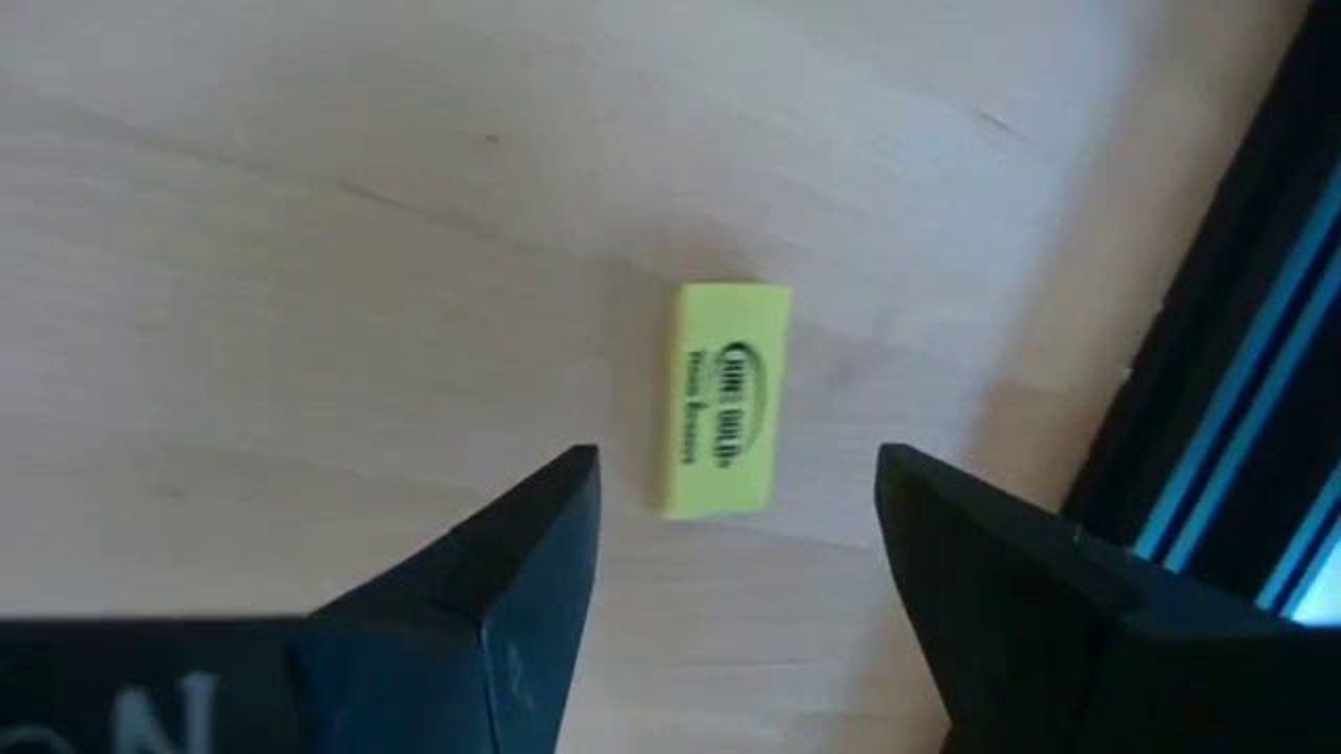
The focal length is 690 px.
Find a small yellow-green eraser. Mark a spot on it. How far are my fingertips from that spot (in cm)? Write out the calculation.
Where the fingertips would meet: at (730, 495), depth ≈ 10.9 cm
Small yellow-green eraser: at (728, 338), depth ≈ 12.9 cm
Forward = object depth - fingertip depth = 12.9 - 10.9 = 2.0 cm
Right of the fingertips ≈ 0.2 cm
Down from the fingertips ≈ -2.6 cm
Total distance = sqrt(forward^2 + right^2 + down^2) = sqrt(2.0^2 + 0.2^2 + (-2.6)^2) = 3.3 cm
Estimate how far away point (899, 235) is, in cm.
13.9
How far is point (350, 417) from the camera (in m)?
0.116
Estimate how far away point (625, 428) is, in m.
0.133
